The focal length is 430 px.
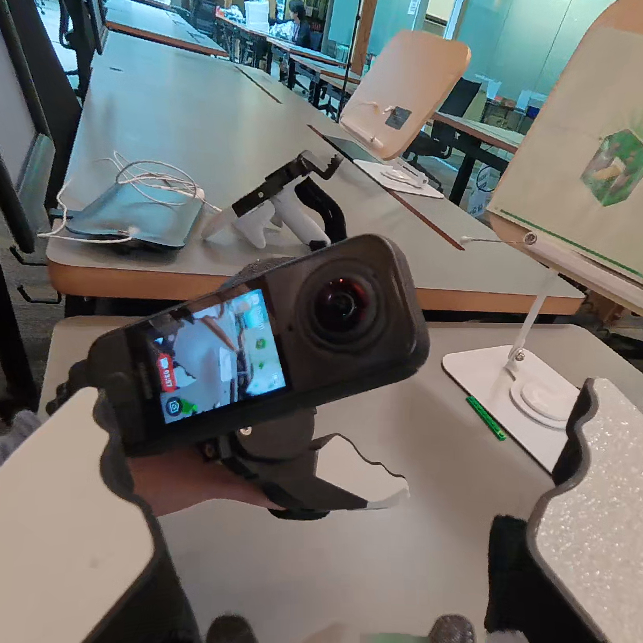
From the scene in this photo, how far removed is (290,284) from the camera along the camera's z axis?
0.134 metres

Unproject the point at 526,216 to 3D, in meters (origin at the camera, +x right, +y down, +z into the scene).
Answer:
(0.212, -0.100, 0.460)

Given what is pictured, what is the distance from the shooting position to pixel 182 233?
524 mm

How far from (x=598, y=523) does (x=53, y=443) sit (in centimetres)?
10.9

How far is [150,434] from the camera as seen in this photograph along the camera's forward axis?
13.8 cm

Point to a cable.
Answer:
(114, 238)

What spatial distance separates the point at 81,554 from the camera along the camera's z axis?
0.066m

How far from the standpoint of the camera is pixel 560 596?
2.17 inches

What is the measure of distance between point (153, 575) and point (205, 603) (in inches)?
8.68

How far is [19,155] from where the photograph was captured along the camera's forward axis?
1.283 ft

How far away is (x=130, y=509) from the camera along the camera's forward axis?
0.075 m

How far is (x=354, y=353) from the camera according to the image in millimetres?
123

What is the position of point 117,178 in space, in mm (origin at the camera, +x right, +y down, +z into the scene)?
(-274, -179, 650)
